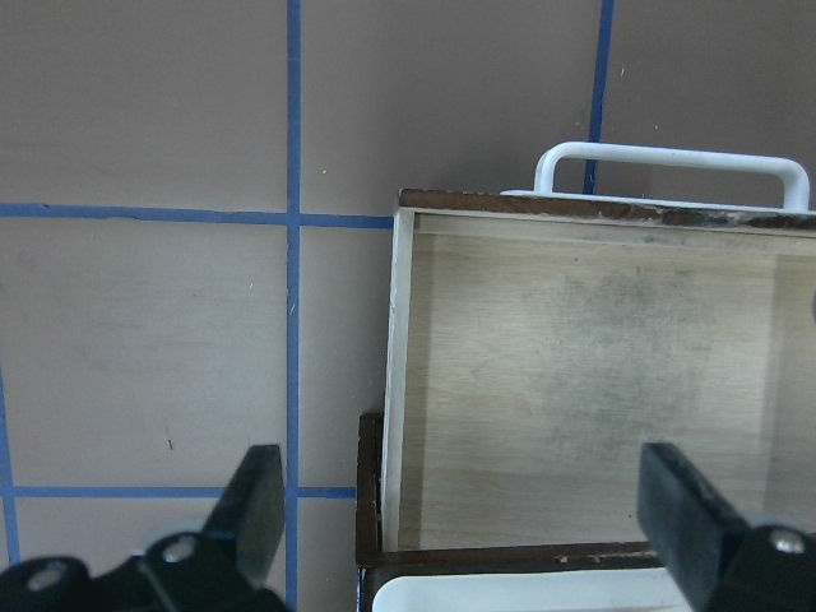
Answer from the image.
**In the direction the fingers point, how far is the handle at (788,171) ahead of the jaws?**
The handle at (788,171) is 0.216 m ahead.

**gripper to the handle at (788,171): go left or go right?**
Hmm, right.

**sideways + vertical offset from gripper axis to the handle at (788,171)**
You'd move 0.202 m to the right and 0.076 m up.

